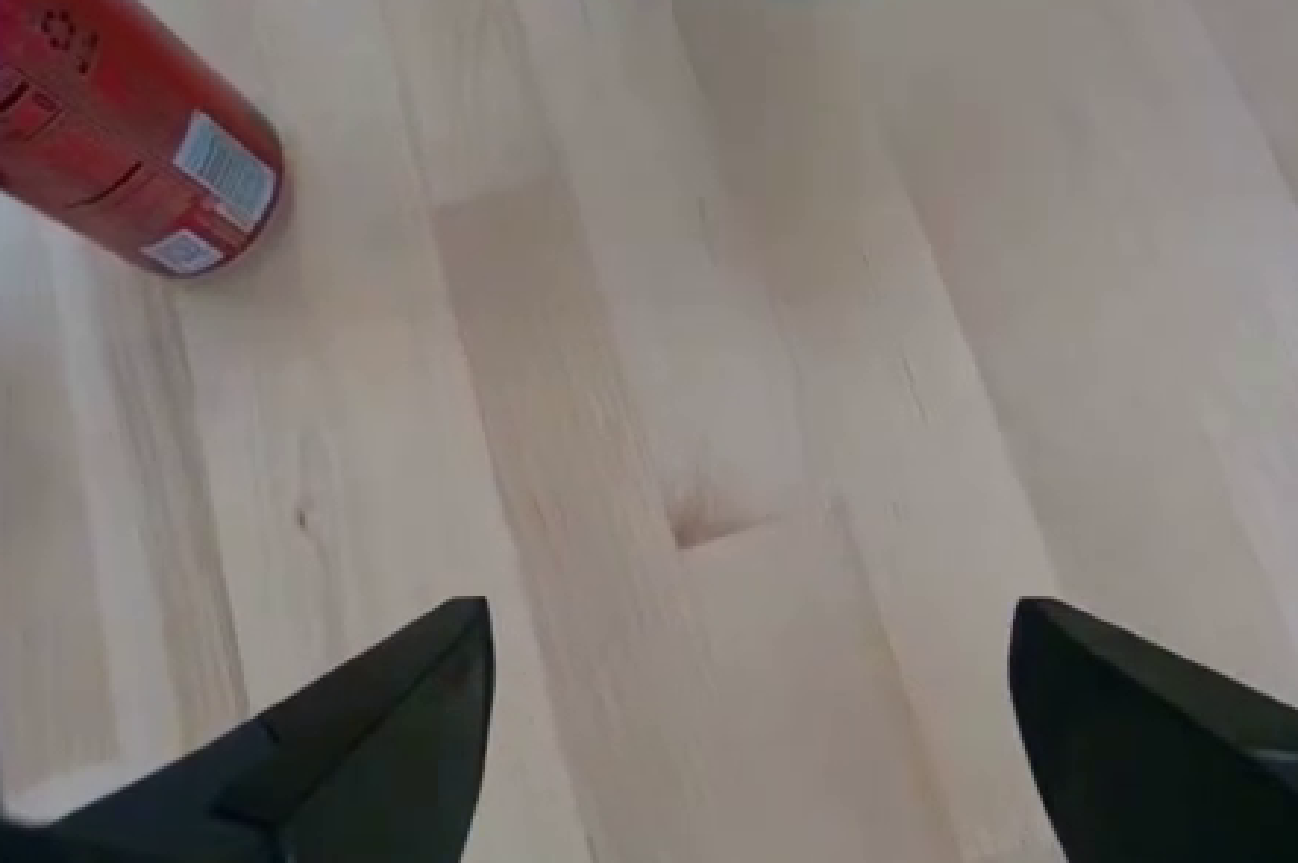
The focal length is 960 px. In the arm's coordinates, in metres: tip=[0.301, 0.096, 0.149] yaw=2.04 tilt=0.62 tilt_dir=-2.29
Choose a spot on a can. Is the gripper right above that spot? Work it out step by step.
Can: at (4, 60)
Spot straight below the gripper: (859, 677)
Offset right in the image ≈ -0.179 m
Offset up in the image ≈ 0.137 m
Image right, in the arm's axes = (cos(yaw), sin(yaw)) = (cos(2.04), sin(2.04)) = (-0.452, 0.892)
Image up, in the arm's axes = (-sin(yaw), cos(yaw)) = (-0.892, -0.452)
Move = offset right × image right + offset up × image up = -0.179 × (-0.452, 0.892) + 0.137 × (-0.892, -0.452) = (-0.041, -0.222) m
Goal = tip + move = (0.301, 0.096) + (-0.041, -0.222) = (0.260, -0.126) m
Length of the move = √((-0.041)² + (-0.222)²) = 0.226 m
Lined up (within 0.02 m)? 0.226 ≥ 0.02, so no
